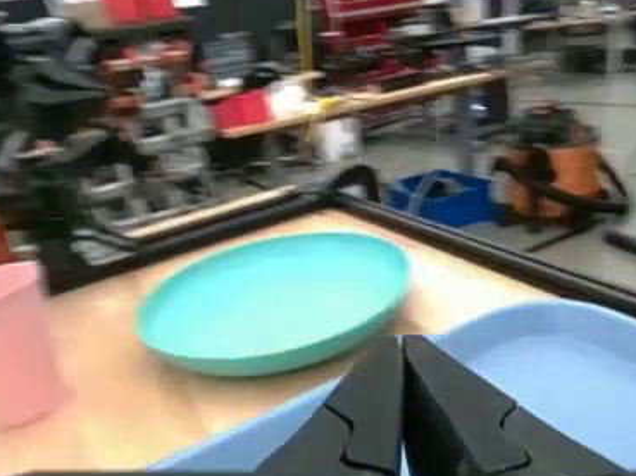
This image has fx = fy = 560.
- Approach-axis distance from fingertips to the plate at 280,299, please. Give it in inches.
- 15.9 in
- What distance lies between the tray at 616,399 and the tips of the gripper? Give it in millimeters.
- 274 mm
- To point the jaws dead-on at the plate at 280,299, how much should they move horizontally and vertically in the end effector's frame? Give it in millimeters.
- Left by 72 mm / down by 170 mm
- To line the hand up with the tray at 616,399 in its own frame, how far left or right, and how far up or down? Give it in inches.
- Right by 6.0 in / down by 5.3 in
